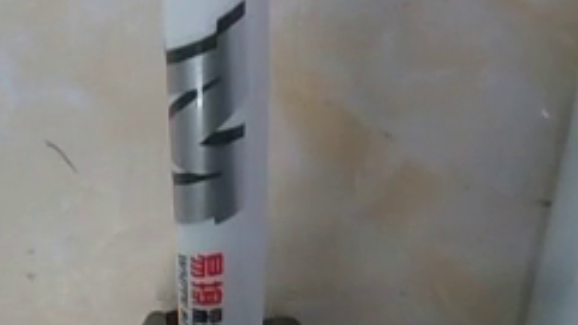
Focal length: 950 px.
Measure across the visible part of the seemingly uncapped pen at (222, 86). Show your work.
Actual span ≈ 1.1 cm
Edges: (167, 87), (268, 86)
Span in pixels = √((268 − 167)² + (87 − 86)²) = 101 px
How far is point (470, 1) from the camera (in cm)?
12.7
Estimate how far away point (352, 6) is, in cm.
12.9
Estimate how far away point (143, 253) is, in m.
0.148
